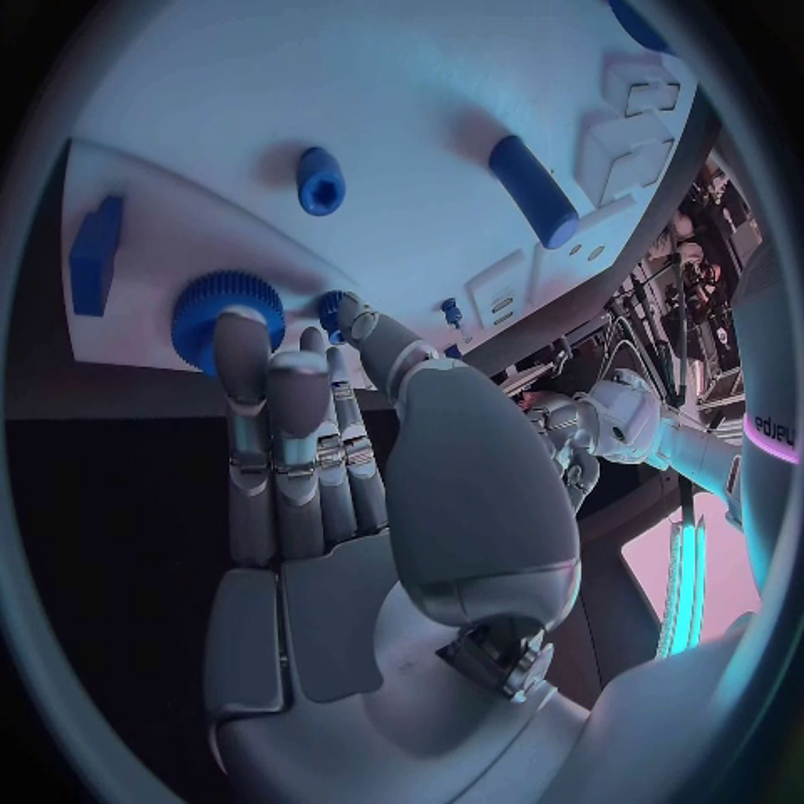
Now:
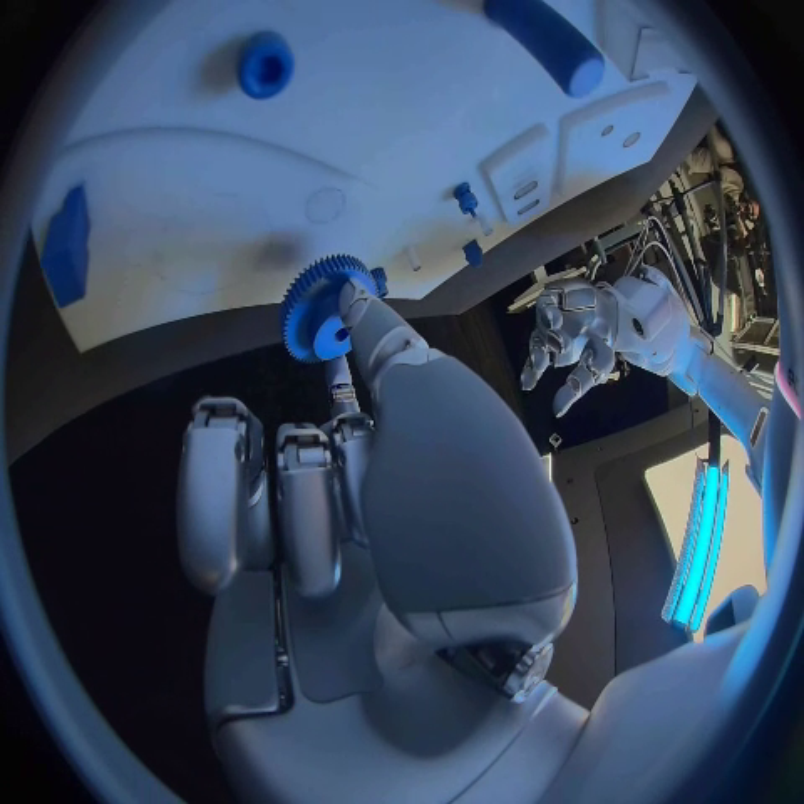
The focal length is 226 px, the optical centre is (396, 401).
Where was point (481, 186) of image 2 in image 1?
[465, 302]
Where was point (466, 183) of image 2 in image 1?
[453, 299]
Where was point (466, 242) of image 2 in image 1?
[448, 346]
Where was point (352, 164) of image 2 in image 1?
[362, 274]
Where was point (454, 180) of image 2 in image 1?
[443, 295]
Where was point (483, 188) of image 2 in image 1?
[466, 303]
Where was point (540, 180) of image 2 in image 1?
[515, 295]
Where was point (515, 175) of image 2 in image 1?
[494, 292]
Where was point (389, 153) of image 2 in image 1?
[393, 269]
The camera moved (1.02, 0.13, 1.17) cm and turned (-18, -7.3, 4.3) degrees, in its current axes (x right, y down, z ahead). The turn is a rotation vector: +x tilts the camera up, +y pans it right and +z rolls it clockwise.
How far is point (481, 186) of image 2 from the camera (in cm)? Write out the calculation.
Match in image 1: (465, 302)
Lens distortion: too large to triangulate
Depth ≈ 13.5 cm
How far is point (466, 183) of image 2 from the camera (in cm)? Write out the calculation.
Match in image 1: (453, 299)
Lens distortion: too large to triangulate
Depth ≈ 12.6 cm
